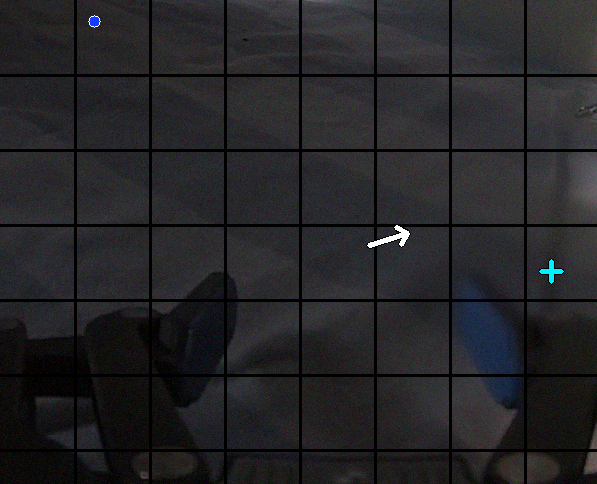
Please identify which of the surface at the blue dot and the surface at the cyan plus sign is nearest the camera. the surface at the cyan plus sign
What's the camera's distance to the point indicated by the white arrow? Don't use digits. two hundred twenty-four millimetres
